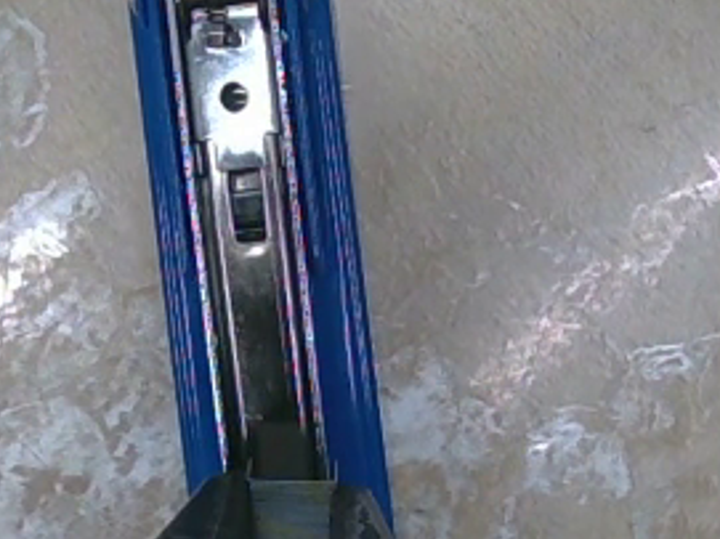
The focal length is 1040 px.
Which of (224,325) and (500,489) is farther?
(500,489)

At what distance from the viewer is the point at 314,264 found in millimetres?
153

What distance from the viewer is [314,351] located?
0.502 feet

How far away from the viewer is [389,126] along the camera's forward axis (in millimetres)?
176

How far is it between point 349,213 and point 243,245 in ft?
0.08

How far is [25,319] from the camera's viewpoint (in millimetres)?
179

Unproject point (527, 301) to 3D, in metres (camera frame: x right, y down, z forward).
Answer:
(0.029, 0.006, 0.182)

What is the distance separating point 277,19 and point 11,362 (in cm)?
7.8

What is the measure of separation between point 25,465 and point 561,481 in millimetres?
97

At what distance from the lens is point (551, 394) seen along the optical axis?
0.604 ft

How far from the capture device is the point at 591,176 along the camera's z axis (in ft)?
0.59

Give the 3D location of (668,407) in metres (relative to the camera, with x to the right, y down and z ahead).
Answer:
(0.055, 0.025, 0.185)

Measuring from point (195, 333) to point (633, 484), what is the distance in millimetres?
87

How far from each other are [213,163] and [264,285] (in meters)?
0.02

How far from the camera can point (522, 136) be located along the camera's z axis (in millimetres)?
177

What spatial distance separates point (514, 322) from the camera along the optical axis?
0.18 meters

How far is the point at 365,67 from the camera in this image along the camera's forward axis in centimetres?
17.5

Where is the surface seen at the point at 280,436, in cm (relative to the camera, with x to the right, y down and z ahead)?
(-1.2, 2.4, 14.8)

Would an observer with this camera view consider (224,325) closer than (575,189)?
Yes

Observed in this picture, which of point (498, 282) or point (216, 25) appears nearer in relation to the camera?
point (216, 25)
